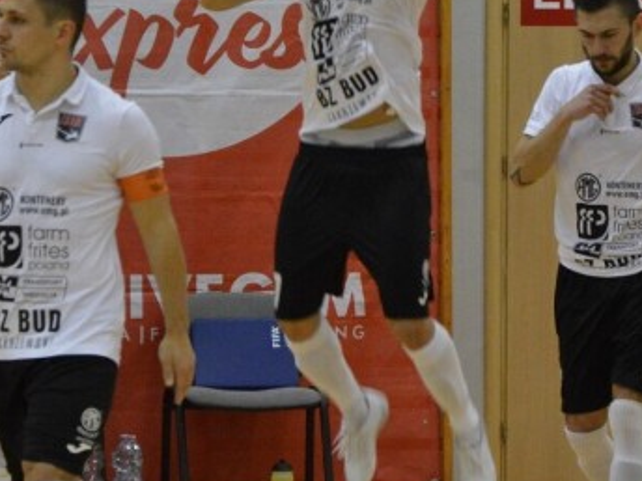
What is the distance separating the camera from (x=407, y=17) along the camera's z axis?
12.3 metres

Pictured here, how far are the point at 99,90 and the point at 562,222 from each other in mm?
2982

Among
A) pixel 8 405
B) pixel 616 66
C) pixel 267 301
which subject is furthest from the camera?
pixel 267 301

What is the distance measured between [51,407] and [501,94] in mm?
10575

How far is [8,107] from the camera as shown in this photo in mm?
10381

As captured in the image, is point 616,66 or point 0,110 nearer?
point 0,110

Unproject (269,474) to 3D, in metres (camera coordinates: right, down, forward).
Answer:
(-0.25, 1.16, 20.12)

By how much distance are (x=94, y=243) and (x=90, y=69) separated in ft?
32.1

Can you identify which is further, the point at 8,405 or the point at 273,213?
the point at 273,213

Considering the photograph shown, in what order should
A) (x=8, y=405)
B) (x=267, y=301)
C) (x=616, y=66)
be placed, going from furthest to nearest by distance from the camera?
(x=267, y=301) → (x=616, y=66) → (x=8, y=405)

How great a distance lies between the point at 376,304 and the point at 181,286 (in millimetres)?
10018

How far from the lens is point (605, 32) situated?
41.4ft

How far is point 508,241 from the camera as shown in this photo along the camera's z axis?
2038 cm

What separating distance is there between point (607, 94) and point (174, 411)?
7607 mm

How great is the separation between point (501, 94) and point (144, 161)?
1013 cm

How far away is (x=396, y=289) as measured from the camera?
12.2 m

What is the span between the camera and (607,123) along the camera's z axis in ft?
42.4

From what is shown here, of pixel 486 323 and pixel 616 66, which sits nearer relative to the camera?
pixel 616 66

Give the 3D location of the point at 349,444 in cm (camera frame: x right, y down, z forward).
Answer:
(9, 66, 1303)

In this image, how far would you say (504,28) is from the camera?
2026 cm

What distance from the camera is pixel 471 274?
2046 centimetres

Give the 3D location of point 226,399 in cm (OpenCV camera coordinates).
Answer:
(-44, 74, 1888)

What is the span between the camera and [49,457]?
9893 mm
